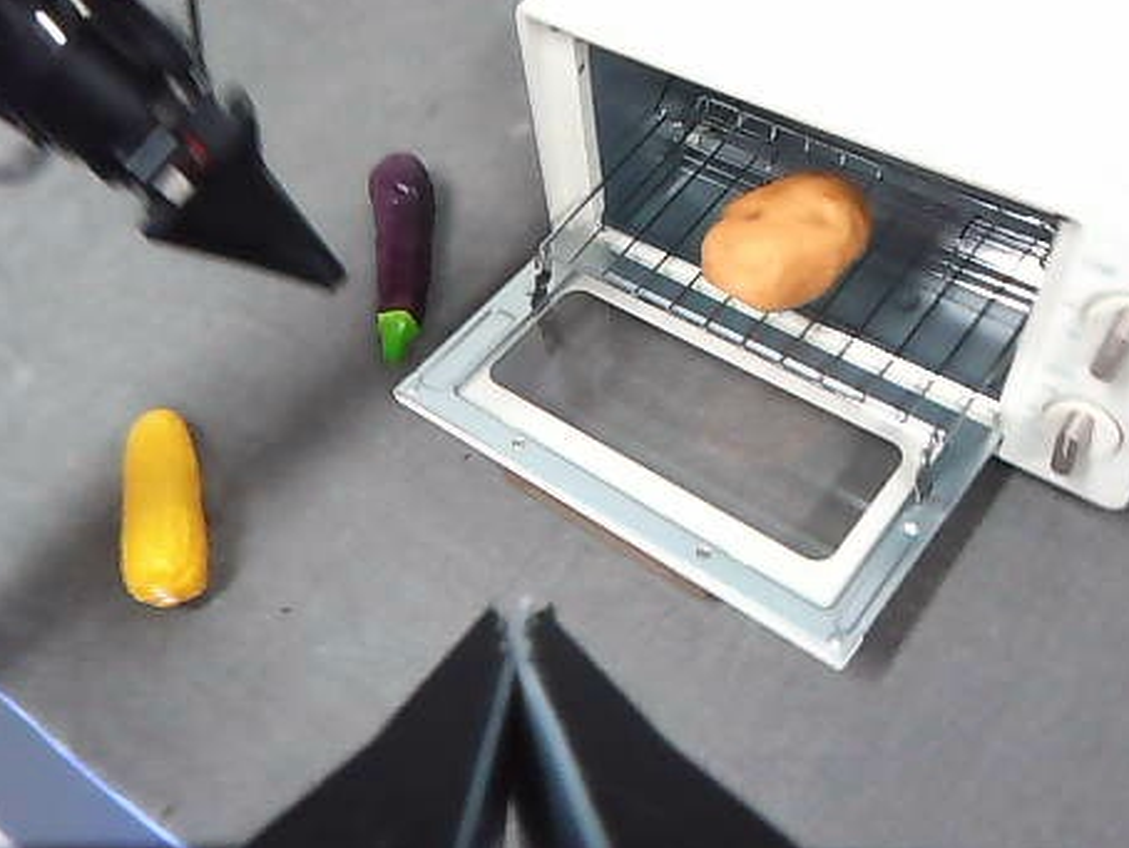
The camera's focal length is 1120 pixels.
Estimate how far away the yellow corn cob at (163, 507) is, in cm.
61.0
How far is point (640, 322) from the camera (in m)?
0.72
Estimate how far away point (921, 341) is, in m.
0.60
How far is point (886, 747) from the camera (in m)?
0.54
